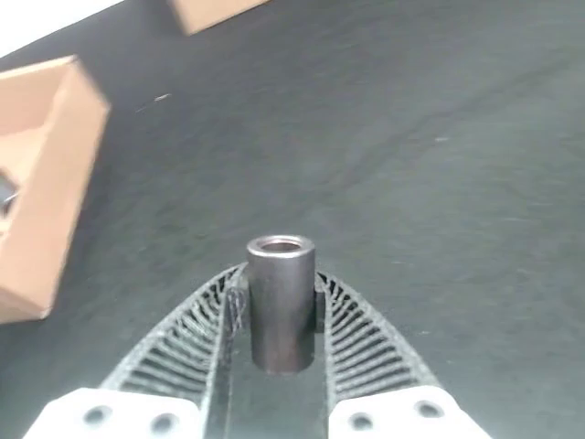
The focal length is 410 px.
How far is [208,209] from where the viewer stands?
0.713ft

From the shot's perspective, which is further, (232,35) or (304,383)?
(232,35)

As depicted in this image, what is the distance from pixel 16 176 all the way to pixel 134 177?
3.21 inches

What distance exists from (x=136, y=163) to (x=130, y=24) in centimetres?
16.4

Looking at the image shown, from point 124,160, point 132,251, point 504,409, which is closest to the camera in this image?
point 504,409

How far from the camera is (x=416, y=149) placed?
208 mm

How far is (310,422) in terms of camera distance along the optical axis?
0.501 ft

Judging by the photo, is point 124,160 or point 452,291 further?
point 124,160

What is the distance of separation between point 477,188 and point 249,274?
12.3cm

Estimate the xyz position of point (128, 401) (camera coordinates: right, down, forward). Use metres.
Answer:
(-0.029, 0.034, 0.076)

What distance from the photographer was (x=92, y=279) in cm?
21.0

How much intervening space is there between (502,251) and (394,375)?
0.347 feet

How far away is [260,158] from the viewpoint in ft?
0.751

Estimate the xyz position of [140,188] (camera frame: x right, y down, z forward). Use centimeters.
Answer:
(-8.4, -1.4, 23.8)

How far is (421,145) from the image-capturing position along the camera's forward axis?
208 millimetres

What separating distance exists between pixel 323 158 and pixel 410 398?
153 mm

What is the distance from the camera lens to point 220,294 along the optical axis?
11.5 centimetres

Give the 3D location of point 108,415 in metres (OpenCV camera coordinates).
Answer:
(-0.032, 0.036, 0.074)

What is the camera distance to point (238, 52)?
11.34 inches

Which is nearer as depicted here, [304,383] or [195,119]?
[304,383]

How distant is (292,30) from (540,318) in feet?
0.756

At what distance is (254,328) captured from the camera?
118mm

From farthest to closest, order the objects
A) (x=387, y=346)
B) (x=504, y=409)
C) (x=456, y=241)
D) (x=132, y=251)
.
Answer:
(x=132, y=251) → (x=456, y=241) → (x=504, y=409) → (x=387, y=346)
